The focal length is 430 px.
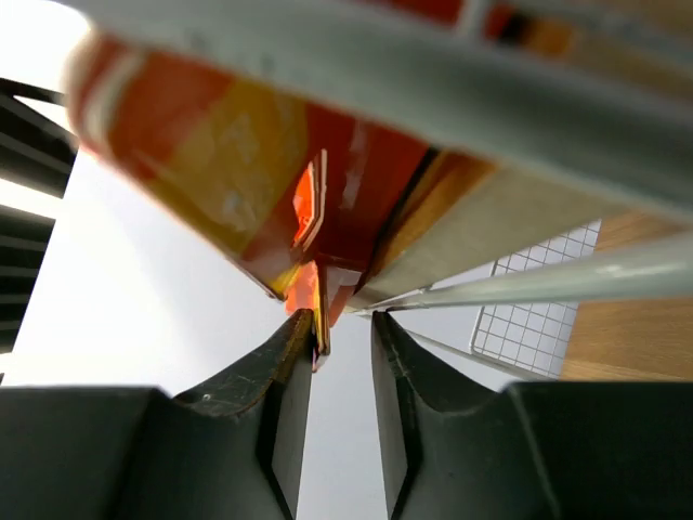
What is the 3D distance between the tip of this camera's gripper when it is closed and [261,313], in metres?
0.617

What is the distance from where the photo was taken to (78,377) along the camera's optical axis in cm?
73.9

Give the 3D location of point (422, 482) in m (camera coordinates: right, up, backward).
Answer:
(0.011, -0.032, -0.060)

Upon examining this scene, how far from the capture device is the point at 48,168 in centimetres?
201.3

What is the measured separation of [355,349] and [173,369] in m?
0.319

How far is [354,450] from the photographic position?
2.370ft

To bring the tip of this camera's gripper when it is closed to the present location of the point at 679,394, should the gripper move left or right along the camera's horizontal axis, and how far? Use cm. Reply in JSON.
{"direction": "right", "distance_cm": 2.9}

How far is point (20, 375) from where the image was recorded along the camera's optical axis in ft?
2.426

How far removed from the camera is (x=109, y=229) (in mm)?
754

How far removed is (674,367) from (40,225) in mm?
2573

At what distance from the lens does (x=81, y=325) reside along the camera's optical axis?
745 millimetres

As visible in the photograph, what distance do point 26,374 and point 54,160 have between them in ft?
5.490

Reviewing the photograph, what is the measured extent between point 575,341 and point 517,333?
0.039 metres

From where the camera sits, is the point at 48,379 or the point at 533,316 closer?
the point at 533,316

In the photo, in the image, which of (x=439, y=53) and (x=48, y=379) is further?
(x=48, y=379)

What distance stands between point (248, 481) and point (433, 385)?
1.45 inches

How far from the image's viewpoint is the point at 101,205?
0.756 meters

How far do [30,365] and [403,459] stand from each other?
893 millimetres

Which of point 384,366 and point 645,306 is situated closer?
point 384,366

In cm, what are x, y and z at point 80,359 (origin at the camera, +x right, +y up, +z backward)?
(-46.3, -17.7, -74.1)

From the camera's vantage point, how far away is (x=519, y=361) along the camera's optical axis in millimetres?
313

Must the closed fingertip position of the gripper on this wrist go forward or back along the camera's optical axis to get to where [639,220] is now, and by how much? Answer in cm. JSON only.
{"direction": "forward", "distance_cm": 12.8}

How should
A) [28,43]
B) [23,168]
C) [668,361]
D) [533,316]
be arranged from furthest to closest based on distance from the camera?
[23,168], [28,43], [533,316], [668,361]

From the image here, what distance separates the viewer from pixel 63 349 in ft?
2.435

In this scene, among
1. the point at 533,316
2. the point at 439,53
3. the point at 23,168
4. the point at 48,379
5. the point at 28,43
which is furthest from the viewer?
the point at 23,168

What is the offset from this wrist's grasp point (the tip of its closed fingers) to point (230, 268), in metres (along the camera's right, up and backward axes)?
(-0.198, 0.002, -0.601)

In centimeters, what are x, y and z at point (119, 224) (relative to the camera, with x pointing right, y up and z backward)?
(-40.0, 6.0, -75.4)
